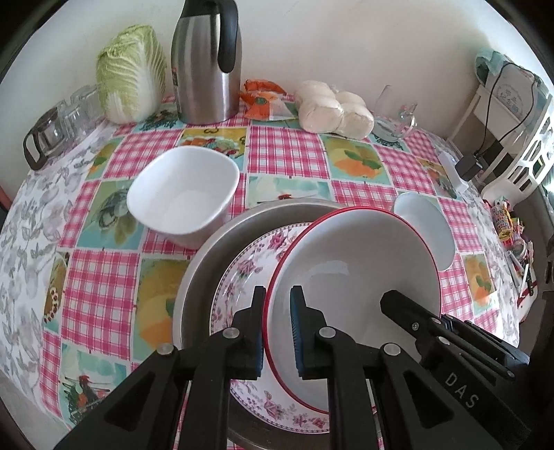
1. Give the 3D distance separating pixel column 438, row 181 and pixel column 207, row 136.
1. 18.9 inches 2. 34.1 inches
1
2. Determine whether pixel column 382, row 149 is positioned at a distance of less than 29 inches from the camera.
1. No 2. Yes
2
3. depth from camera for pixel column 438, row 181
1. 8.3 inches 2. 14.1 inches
2
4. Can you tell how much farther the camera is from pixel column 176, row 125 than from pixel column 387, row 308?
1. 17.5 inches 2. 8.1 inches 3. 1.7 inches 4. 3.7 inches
2
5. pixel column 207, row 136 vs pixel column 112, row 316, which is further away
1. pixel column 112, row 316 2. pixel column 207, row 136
2
